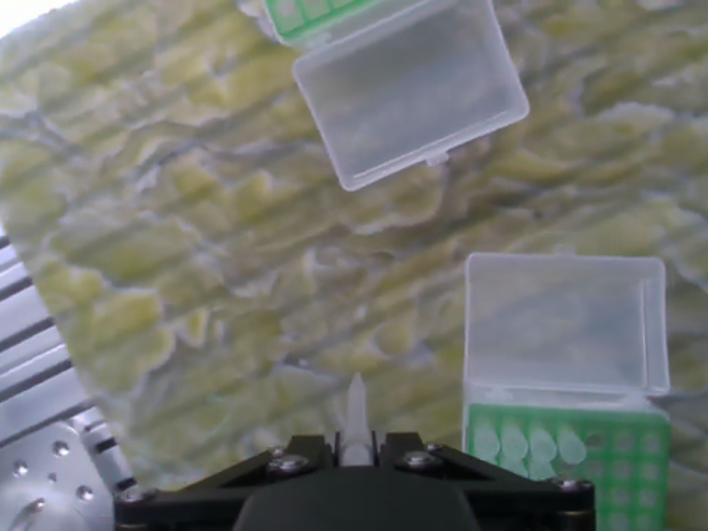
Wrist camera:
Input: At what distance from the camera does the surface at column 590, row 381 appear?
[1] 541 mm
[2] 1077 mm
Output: 1
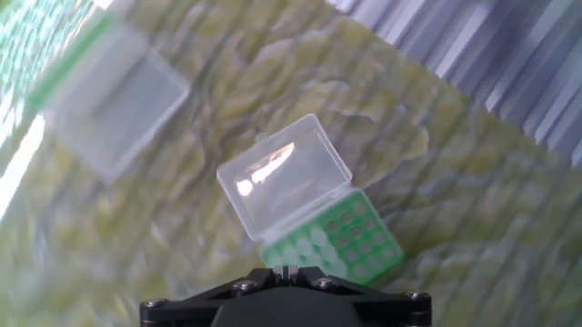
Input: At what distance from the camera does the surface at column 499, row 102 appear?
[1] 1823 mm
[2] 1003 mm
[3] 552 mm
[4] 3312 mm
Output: 3
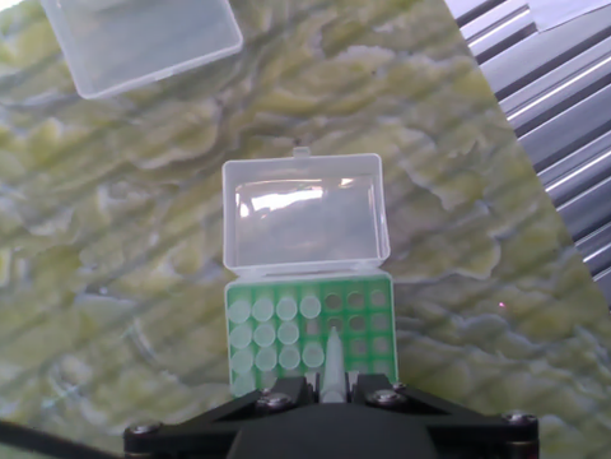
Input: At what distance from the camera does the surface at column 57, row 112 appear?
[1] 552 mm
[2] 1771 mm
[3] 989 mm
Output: 1
